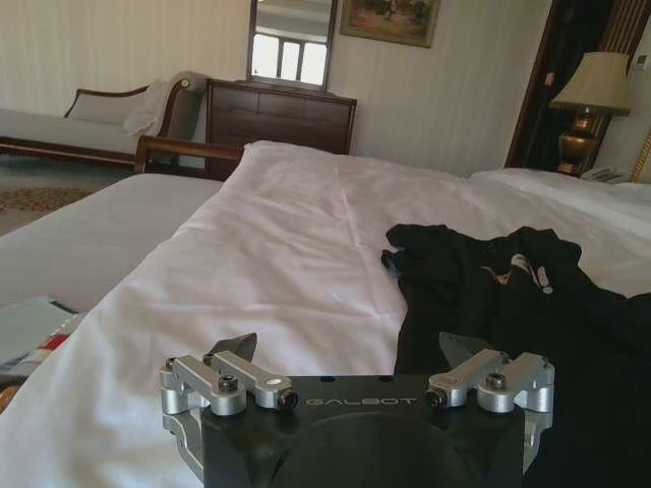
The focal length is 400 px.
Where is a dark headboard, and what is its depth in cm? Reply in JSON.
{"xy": [247, 112], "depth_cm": 311.6}
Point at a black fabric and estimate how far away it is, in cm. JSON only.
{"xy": [516, 292], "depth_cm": 55.5}
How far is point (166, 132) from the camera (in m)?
2.909
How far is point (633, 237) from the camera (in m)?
1.018
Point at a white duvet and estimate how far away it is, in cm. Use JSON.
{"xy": [275, 259], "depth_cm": 55.4}
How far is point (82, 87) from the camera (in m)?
3.418
